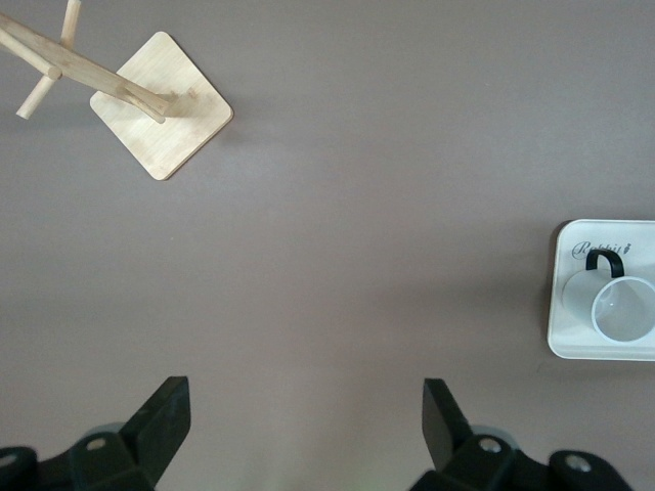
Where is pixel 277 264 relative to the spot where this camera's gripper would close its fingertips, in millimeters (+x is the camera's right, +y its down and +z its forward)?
(-74, -39, 466)

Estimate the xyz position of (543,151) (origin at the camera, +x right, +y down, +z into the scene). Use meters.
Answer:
(0.321, -0.147, 0.592)

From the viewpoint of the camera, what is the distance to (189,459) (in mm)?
684

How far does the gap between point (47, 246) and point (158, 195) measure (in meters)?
0.206

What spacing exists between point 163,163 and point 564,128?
1.990ft

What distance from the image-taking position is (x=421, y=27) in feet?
1.882

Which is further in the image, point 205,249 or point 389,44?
point 205,249

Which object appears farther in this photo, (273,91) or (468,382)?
(468,382)

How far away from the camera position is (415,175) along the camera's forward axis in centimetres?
60.4

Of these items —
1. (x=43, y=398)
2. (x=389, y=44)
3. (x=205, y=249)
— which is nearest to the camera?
(x=389, y=44)

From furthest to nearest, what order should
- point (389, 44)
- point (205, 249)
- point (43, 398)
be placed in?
point (43, 398) → point (205, 249) → point (389, 44)

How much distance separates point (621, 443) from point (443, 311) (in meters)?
0.376

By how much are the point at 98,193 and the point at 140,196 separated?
68 millimetres

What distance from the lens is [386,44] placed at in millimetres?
579

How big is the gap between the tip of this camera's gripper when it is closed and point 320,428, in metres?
0.557

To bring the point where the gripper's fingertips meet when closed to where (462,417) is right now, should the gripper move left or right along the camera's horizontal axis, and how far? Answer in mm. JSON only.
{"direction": "right", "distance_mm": 50}

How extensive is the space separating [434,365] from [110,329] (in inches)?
21.24

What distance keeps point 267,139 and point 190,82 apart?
0.139m

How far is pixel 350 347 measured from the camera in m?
0.645

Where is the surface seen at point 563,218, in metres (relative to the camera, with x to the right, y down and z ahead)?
(0.357, -0.048, 0.605)

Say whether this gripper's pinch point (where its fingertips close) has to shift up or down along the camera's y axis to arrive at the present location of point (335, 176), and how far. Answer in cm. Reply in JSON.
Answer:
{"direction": "up", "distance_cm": 17.5}

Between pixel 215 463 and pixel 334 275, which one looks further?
pixel 215 463

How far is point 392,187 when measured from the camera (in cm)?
60.7

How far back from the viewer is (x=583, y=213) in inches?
23.73

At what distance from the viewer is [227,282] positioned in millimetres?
637

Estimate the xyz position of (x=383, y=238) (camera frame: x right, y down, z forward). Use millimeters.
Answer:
(82, -17, 619)

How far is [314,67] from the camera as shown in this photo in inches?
23.10
